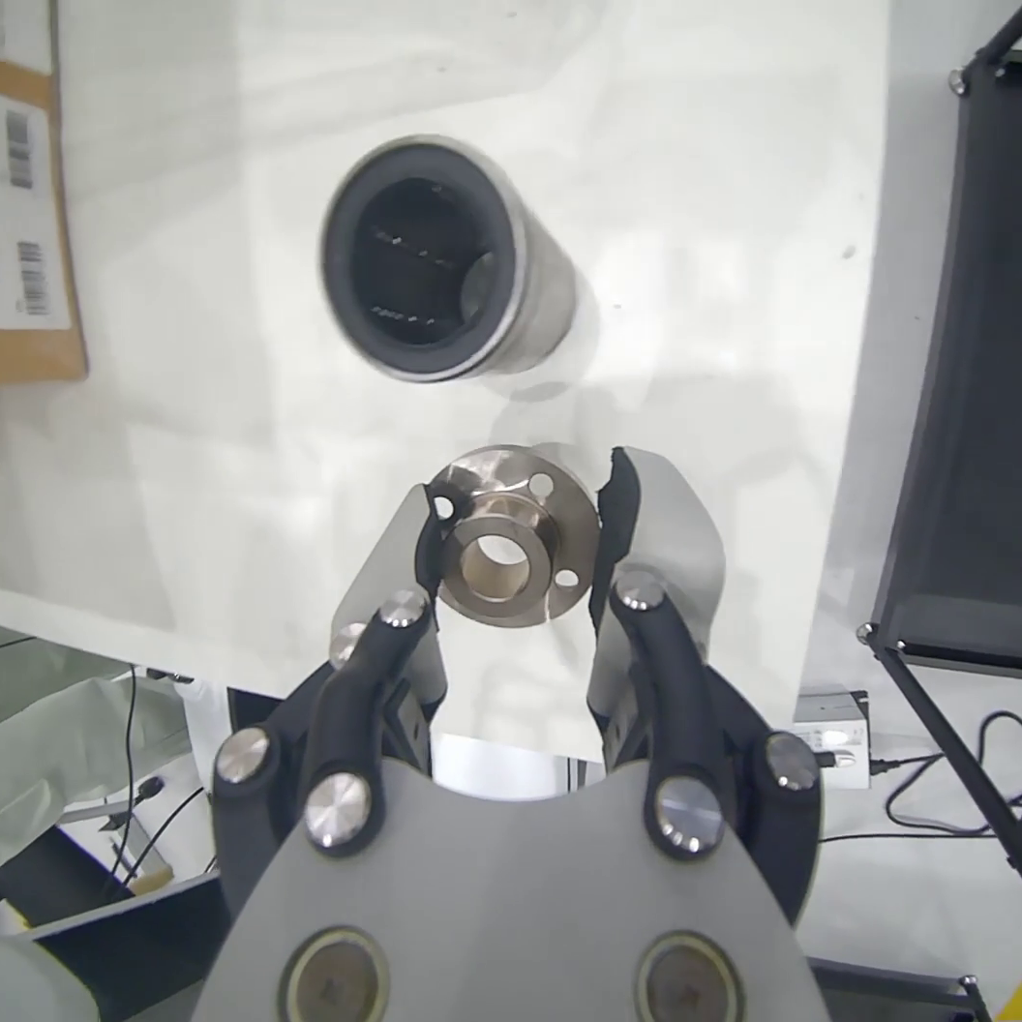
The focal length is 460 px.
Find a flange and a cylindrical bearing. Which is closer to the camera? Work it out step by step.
Flange: pixel (520, 523), depth ≈ 11.7 cm
Cylindrical bearing: pixel (442, 275), depth ≈ 14.3 cm
Depths: 11.7 < 14.3
Answer: flange
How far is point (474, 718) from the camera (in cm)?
22.1
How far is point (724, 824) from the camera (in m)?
0.055
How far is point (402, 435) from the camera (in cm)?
19.1
